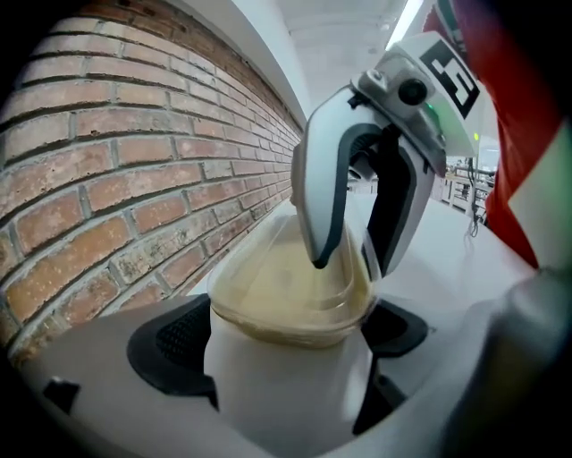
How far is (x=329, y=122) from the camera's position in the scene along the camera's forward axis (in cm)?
7.8

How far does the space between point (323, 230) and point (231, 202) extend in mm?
377

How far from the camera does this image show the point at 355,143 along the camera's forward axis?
0.291 feet

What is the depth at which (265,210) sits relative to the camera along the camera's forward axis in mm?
633

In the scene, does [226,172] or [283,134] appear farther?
[283,134]

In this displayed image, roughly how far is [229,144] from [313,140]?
0.418m

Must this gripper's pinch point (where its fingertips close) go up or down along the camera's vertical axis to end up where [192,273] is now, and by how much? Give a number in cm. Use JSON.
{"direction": "down", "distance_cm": 4.6}

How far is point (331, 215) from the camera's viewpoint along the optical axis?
8.4 centimetres

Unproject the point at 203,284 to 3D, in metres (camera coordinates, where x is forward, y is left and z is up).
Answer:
(0.167, 0.119, -0.080)

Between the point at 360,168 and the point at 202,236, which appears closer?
the point at 360,168

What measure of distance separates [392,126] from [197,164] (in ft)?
1.206

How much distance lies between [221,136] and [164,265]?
0.376 meters

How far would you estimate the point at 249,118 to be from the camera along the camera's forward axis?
47.6cm

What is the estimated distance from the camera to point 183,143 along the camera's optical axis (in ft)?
0.748

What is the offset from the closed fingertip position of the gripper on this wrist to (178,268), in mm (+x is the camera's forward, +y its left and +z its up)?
(118, 230, -28)

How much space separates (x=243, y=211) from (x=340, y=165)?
1.396 feet

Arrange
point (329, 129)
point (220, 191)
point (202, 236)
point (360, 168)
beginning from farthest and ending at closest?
point (220, 191) > point (202, 236) > point (360, 168) > point (329, 129)

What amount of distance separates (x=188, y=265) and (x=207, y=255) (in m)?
0.060

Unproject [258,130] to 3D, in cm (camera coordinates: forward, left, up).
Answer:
(55.5, 13.4, 47.4)

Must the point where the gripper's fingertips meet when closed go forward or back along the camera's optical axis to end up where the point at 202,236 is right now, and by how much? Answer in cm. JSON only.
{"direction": "forward", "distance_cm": 18.5}

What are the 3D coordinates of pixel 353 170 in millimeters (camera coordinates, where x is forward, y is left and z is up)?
(142, -78, 69)

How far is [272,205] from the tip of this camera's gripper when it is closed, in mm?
627

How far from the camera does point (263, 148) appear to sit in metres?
0.602

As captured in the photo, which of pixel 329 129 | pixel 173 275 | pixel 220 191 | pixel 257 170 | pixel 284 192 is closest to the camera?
pixel 329 129

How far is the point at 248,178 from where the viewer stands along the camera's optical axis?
1.595 feet

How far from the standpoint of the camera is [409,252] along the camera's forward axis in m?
0.167

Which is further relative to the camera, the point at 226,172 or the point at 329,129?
the point at 226,172
